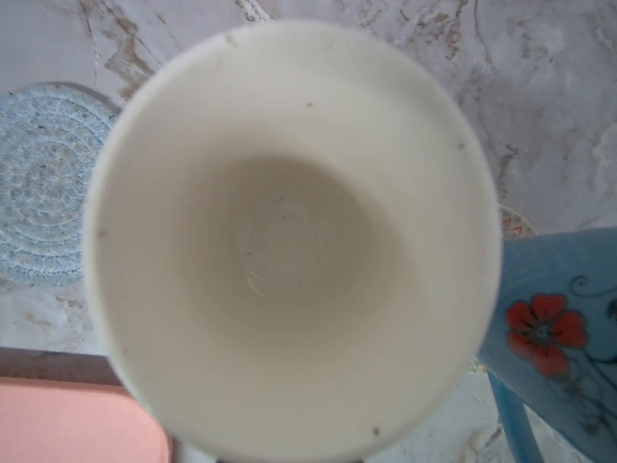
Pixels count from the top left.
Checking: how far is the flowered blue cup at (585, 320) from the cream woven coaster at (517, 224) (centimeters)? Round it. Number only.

12

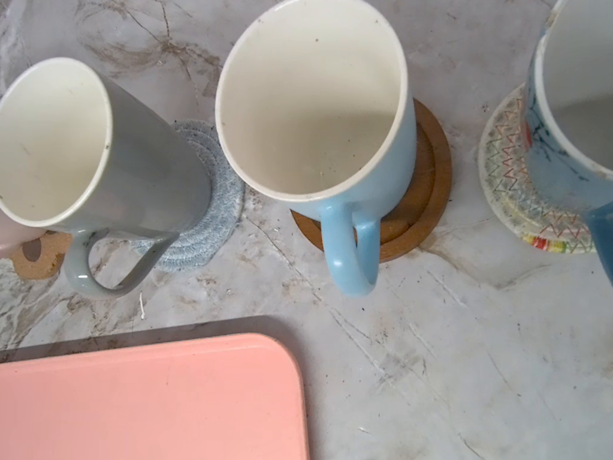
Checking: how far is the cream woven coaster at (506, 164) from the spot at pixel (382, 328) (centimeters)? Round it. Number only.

12

